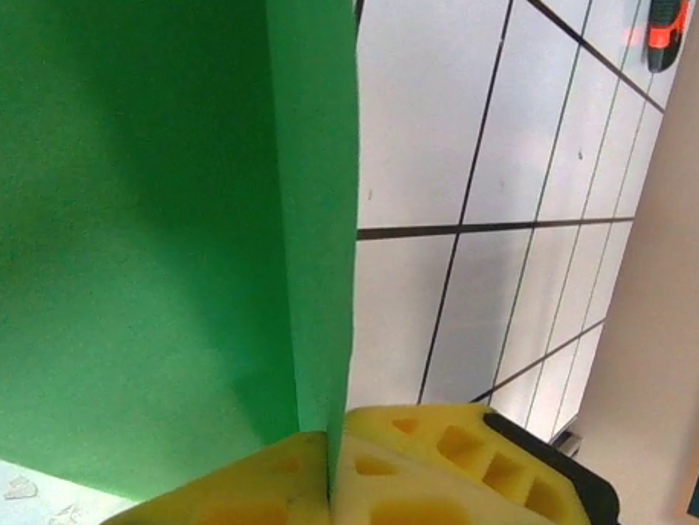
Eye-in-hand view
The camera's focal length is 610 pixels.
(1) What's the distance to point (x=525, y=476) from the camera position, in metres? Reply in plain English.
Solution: From the viewpoint of this photo, point (x=525, y=476) is 0.154m away.
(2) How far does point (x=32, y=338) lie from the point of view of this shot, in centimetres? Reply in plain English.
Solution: Along the camera's viewing axis, point (x=32, y=338) is 10.9cm out.
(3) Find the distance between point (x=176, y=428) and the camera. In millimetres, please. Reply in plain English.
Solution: Relative to the camera, point (x=176, y=428) sits at a depth of 141mm.
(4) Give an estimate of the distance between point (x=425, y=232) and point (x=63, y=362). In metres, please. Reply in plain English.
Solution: The distance from point (x=425, y=232) to point (x=63, y=362) is 0.151m.
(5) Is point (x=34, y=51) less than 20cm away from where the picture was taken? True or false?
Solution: True
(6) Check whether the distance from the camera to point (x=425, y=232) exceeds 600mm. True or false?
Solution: False
